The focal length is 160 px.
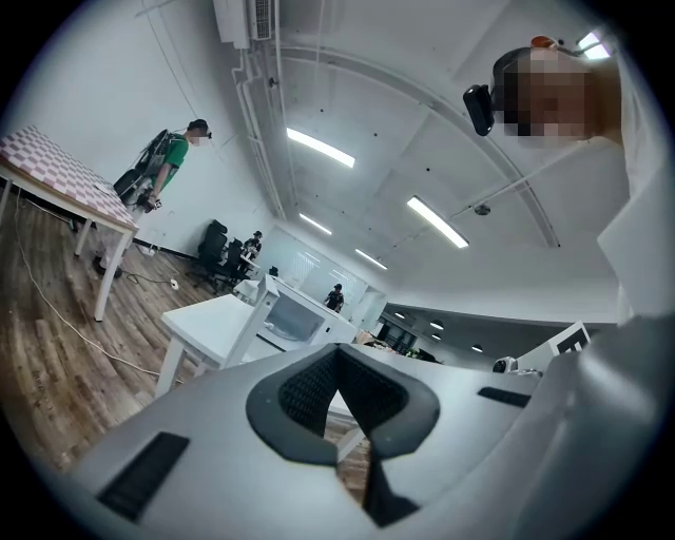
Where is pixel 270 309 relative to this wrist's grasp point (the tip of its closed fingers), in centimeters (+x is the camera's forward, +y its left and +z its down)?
(20.0, 14.3, 3.3)

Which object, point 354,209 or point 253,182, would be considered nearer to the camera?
point 253,182

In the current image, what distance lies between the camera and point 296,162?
157.15 inches

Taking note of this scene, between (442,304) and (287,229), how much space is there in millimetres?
5548

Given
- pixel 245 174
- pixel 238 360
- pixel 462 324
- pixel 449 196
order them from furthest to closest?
pixel 462 324, pixel 245 174, pixel 449 196, pixel 238 360

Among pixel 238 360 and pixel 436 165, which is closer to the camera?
pixel 238 360

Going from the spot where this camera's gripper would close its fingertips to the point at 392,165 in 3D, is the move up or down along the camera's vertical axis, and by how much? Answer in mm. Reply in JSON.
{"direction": "up", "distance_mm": 1992}

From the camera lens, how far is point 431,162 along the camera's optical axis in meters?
2.134

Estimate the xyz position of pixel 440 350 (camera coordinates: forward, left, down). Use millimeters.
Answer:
(5229, -4116, 3290)

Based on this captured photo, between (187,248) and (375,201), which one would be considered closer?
(187,248)

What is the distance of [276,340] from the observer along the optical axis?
62.5 centimetres

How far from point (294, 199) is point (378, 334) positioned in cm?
507.6

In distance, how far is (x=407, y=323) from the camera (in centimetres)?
557.7

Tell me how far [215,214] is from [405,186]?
4183mm

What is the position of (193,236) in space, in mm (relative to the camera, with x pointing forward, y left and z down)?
(2686, 3012, -653)

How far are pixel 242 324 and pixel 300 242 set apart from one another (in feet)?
17.596

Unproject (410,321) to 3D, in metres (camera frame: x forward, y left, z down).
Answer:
(5.558, -2.833, 2.036)

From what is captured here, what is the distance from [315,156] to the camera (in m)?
3.429

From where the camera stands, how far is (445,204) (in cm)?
267.6

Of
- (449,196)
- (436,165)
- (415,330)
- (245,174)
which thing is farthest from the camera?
(415,330)

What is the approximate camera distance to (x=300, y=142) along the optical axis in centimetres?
320.9

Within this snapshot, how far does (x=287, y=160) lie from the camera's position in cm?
373.3

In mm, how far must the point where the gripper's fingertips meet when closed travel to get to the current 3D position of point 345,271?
5629

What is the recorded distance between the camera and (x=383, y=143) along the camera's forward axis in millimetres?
2309

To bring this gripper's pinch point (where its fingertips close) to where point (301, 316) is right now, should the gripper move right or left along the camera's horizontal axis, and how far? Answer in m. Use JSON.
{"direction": "left", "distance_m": 0.175}

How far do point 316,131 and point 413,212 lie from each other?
280.3cm

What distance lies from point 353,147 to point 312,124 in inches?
38.29
